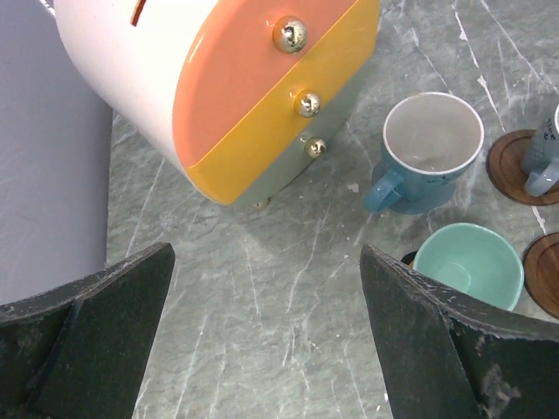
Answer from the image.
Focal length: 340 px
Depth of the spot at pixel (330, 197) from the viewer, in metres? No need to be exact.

0.41 metres

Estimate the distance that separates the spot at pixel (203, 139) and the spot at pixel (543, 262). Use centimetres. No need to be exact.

35 centimetres

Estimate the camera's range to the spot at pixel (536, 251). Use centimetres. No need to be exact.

34 centimetres

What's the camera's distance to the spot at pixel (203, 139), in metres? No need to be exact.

0.24 metres

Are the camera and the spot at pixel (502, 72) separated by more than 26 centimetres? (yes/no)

yes

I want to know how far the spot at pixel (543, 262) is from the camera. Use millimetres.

336 millimetres

